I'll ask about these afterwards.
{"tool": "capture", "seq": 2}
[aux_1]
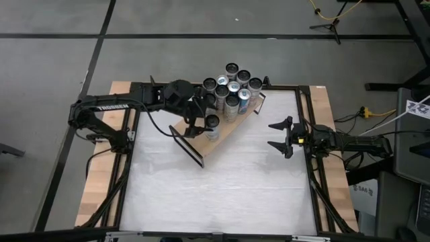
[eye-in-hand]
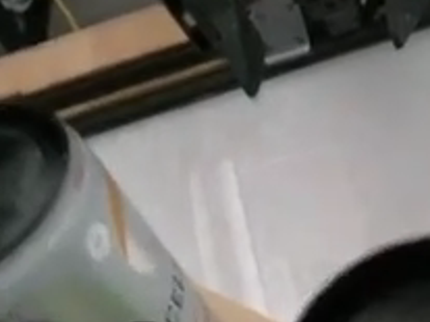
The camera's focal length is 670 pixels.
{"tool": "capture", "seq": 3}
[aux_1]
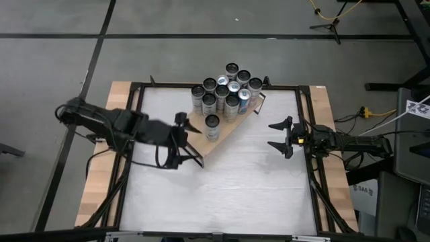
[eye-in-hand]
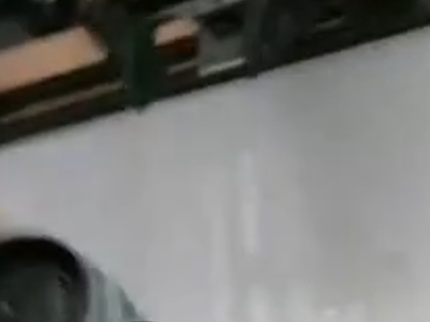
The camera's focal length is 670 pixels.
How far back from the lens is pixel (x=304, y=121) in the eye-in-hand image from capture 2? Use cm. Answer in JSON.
{"estimate_cm": 58.2}
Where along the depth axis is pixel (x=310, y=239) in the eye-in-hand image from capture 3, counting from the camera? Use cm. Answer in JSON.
{"estimate_cm": 53.7}
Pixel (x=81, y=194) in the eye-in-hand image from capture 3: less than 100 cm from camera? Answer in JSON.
{"estimate": true}
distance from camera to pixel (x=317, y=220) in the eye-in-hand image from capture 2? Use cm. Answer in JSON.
{"estimate_cm": 50.9}
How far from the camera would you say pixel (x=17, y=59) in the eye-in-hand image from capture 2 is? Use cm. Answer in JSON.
{"estimate_cm": 79.3}
